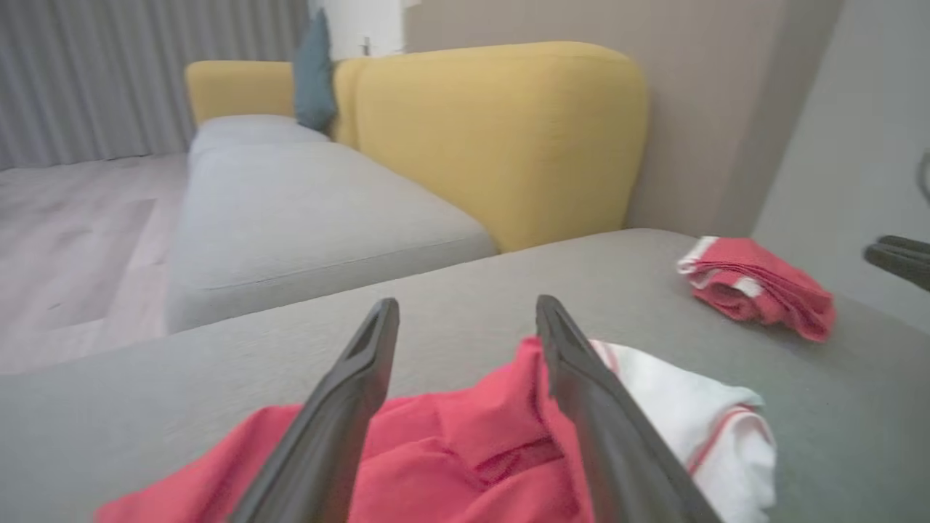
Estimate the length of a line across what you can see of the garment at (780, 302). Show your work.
Real span ≈ 16.5 cm
Endpoints: (692, 248), (830, 333)
Span in the image = √((830 - 692)² + (333 - 248)²) = 162 px
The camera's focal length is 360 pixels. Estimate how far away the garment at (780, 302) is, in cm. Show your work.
Distance = focal length × real span / span in the image = 360 × 16.5 / 162 = 36.7 cm
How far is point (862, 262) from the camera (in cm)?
68.4
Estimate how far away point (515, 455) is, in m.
0.20
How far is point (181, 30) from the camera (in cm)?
255.7
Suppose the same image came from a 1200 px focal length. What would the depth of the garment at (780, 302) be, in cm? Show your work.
Distance = focal length × real span / span in the image = 1200 × 16.5 / 162 = 122.2 cm
